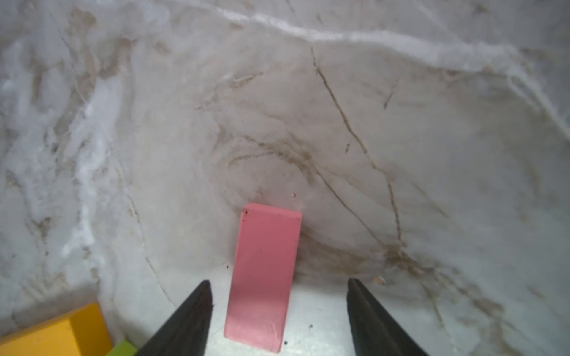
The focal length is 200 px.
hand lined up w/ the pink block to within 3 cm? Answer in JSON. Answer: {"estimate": true}
